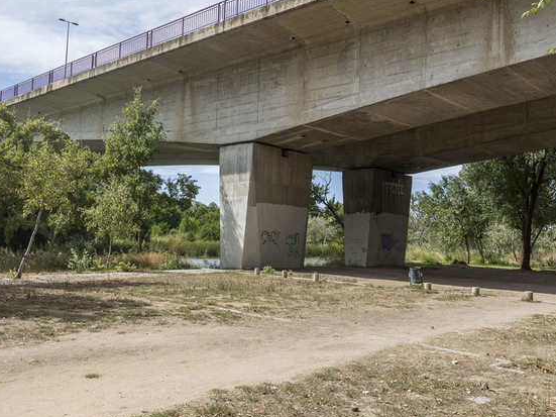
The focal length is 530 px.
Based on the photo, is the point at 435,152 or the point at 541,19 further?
the point at 435,152

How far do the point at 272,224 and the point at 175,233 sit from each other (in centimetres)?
3885

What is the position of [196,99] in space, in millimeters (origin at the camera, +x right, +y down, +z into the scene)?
(-4067, -5394, 26183)

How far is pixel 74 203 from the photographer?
2224 centimetres

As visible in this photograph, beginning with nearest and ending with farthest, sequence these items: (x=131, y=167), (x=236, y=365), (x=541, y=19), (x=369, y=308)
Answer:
(x=236, y=365) < (x=369, y=308) < (x=541, y=19) < (x=131, y=167)

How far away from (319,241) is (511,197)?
2778 cm

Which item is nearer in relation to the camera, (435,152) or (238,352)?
(238,352)

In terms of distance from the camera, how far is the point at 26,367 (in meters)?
6.74

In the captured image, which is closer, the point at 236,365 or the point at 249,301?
the point at 236,365

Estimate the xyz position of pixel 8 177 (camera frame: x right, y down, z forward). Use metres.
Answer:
(-11.12, -1.29, 21.49)

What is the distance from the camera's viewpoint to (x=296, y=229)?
2698 centimetres

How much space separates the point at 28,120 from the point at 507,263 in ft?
131

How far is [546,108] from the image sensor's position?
24180 millimetres

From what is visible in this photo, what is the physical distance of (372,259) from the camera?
32.7 m

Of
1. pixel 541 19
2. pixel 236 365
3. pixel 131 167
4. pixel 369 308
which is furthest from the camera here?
pixel 131 167

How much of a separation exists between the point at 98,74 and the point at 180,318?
64.9ft

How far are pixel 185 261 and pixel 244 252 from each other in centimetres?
580

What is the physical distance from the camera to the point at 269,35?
21869 mm

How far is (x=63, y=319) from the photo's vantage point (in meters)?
10.3

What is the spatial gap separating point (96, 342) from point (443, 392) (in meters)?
5.25

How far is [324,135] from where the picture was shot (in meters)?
24.2

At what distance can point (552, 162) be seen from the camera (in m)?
35.3

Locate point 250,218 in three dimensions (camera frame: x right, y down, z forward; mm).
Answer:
(-1299, 465, 24881)
